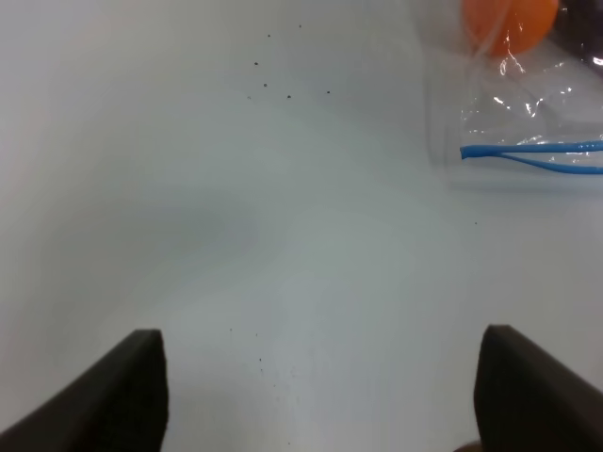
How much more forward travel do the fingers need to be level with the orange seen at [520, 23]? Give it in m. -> 0.403 m
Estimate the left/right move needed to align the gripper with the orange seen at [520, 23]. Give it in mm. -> right: 176 mm
